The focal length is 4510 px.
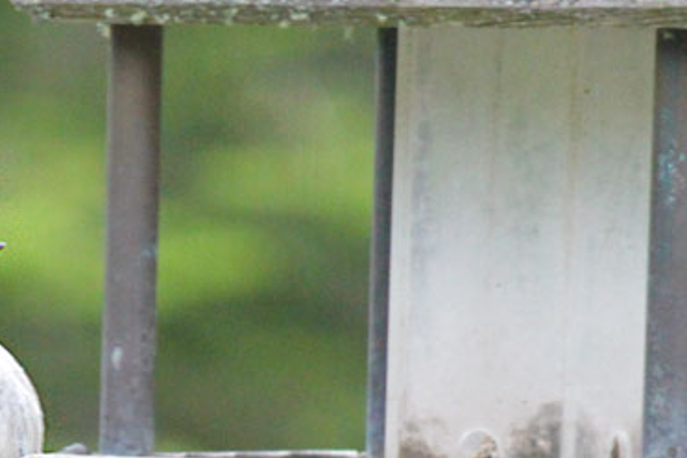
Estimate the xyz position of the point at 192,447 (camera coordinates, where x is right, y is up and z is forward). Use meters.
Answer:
(-0.76, -1.10, 22.63)

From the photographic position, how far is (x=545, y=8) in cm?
730

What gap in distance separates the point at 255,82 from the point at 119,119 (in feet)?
46.8

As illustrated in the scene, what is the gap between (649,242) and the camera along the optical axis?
791cm

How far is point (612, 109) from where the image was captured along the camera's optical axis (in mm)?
8378

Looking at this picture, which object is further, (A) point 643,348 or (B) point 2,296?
(B) point 2,296

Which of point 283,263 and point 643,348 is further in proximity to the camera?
point 283,263

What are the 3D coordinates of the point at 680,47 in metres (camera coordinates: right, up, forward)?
(0.56, 0.30, 7.54)

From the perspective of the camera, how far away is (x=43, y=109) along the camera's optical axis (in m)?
21.4

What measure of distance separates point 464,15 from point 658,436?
81 centimetres

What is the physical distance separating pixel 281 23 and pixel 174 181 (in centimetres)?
1466

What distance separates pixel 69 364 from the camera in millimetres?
21780

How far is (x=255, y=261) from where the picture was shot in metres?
20.4

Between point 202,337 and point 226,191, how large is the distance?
1776 millimetres

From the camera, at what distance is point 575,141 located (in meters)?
8.38

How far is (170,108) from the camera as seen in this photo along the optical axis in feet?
72.4

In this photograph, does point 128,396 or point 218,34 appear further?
point 218,34

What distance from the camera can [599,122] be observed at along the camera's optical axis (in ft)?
27.5

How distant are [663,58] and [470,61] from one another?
0.93m

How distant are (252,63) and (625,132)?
13.7 metres

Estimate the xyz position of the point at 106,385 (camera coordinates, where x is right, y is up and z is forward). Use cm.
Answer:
(-42, -28, 804)
